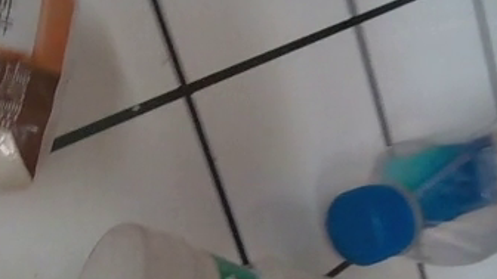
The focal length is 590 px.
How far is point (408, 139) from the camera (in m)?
0.286
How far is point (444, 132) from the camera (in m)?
0.303
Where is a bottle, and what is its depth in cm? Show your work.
Position in the image: (443, 201)
Opposite edges: (456, 141), (482, 259)
Size in the image = sqrt((482 - 456)^2 + (259 - 141)^2) = 121 px
Actual size: about 5.0 cm
Depth = focal length * actual size / size in the image = 590 * 5.0 / 121 = 24.4 cm
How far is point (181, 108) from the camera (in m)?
0.214
